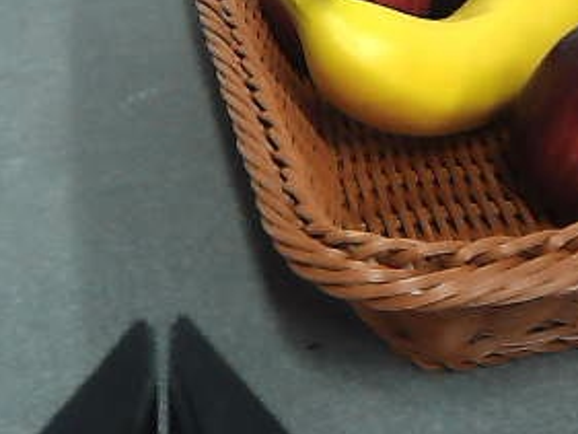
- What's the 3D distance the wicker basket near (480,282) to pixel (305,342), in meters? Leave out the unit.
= 0.079
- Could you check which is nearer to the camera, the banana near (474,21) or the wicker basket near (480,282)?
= wicker basket
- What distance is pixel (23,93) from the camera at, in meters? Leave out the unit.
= 0.407
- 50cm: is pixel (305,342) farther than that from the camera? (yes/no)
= No.
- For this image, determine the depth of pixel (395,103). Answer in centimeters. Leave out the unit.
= 30.5
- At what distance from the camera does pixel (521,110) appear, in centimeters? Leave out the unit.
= 30.3
